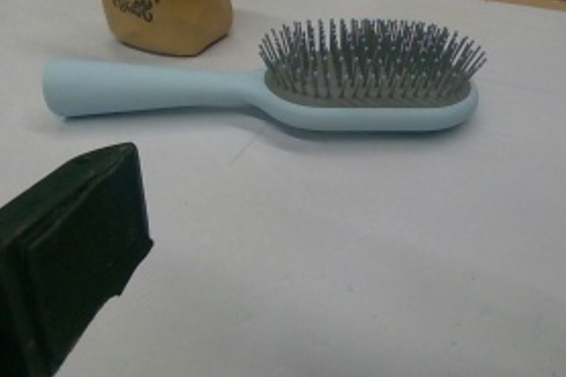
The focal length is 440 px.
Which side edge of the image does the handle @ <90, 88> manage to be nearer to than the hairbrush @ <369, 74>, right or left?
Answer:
Left
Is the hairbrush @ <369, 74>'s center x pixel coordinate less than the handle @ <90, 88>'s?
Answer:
No
